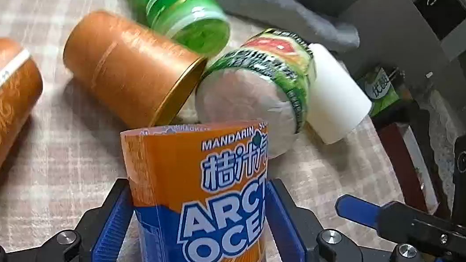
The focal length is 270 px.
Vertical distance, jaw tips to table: 60 mm.
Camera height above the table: 176 mm.
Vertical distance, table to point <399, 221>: 120 mm.
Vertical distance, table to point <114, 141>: 0 mm.
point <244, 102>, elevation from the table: 55 mm.
